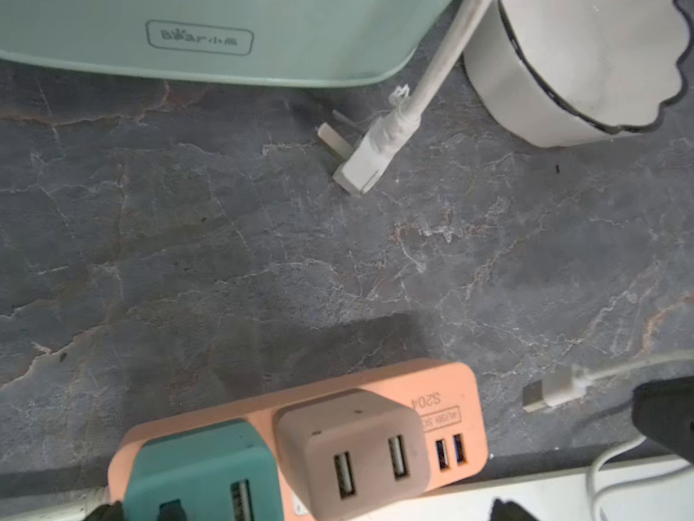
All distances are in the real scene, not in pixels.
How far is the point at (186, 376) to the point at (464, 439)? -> Around 13.0 centimeters, point to point.
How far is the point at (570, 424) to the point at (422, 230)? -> Around 14.4 centimeters, point to point.
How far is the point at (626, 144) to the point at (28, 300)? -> Around 36.8 centimeters, point to point.
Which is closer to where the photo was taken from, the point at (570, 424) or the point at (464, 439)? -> That would be the point at (464, 439).
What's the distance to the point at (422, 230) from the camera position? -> Approximately 22.6 centimeters.
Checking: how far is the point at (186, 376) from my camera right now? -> It's about 16.5 centimeters away.
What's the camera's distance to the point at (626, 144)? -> 30.2 centimeters.
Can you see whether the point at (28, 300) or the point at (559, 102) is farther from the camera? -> The point at (559, 102).
